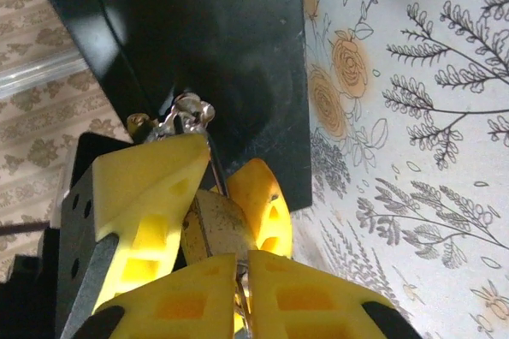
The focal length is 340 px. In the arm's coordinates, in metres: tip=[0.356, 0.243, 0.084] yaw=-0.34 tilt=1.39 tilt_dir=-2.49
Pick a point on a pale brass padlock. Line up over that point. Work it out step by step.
Pale brass padlock: pixel (214, 230)
Where the gripper would land: (242, 267)
Offset right in the picture ≈ -0.013 m
Offset up in the picture ≈ -0.003 m
Picture right, in the arm's axes = (cos(yaw), sin(yaw)) = (cos(-0.34), sin(-0.34)) = (0.943, -0.333)
Picture up, in the arm's axes = (-sin(yaw), cos(yaw)) = (0.333, 0.943)
Move = offset right · picture right + offset up · picture up = -0.013 · (0.943, -0.333) + (-0.003) · (0.333, 0.943) = (-0.013, 0.002) m
New position = tip + move = (0.356, 0.243) + (-0.013, 0.002) = (0.343, 0.245) m
Length of the move = √((-0.013)² + 0.002²) = 0.013 m
Lined up before moving (within 0.02 m)? 0.013 < 0.02, so yes
